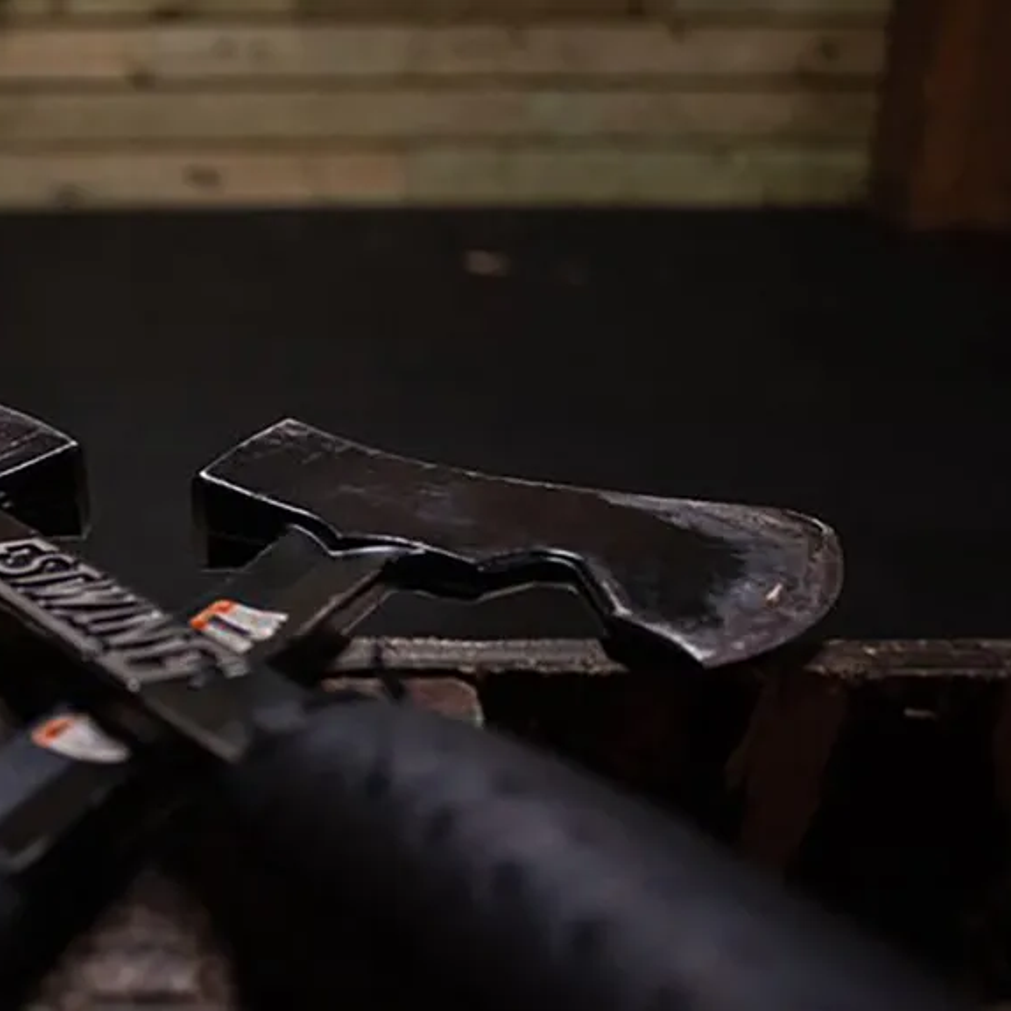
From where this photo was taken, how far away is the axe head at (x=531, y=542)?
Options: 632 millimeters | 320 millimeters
632 millimeters

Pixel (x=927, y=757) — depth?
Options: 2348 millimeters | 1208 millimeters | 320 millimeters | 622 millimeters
622 millimeters

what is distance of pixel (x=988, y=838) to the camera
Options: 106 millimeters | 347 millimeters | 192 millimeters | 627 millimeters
627 millimeters

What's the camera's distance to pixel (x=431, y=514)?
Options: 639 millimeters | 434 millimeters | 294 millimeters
639 millimeters

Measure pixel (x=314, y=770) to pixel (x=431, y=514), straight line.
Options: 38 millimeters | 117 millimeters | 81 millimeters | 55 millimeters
117 millimeters

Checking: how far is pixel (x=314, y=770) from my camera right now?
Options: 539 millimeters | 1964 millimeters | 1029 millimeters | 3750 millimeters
539 millimeters

